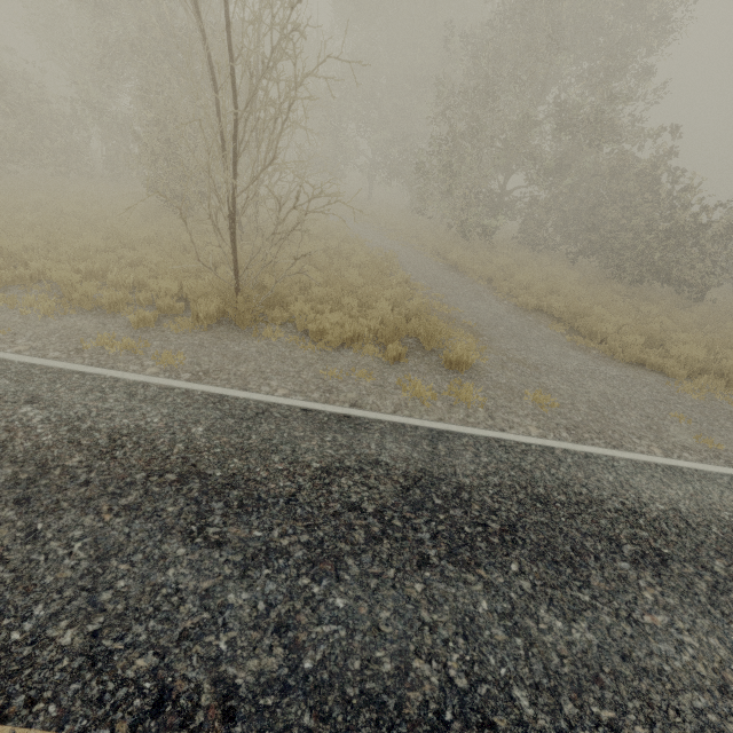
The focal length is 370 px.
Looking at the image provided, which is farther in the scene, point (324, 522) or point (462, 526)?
point (462, 526)

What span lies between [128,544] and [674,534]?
17.9ft

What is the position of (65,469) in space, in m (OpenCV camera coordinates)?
(-2.91, 0.99, 3.55)

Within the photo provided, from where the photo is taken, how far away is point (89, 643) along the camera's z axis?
2395mm

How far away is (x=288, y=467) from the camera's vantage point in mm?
4027

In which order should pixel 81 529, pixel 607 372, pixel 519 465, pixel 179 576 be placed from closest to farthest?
pixel 179 576 → pixel 81 529 → pixel 519 465 → pixel 607 372

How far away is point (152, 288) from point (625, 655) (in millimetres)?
8669

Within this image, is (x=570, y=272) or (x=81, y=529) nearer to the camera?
(x=81, y=529)

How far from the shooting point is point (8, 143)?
1485 cm

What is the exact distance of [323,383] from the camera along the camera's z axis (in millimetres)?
6039

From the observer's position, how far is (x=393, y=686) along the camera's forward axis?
2.45 m

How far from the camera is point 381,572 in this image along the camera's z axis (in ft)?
10.3

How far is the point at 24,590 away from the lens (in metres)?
2.60

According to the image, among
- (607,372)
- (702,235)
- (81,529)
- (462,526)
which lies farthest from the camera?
(702,235)

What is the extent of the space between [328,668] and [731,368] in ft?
36.4

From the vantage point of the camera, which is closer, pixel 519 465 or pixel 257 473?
pixel 257 473

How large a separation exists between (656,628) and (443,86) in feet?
63.7

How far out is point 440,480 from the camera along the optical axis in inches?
167

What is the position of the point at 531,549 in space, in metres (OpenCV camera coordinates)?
(1.62, 1.79, 3.58)

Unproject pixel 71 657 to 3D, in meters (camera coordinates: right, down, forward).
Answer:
(-1.86, 1.84, 2.31)

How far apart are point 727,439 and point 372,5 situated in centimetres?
2824

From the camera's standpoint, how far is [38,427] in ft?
13.0

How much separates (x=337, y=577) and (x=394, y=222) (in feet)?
75.3
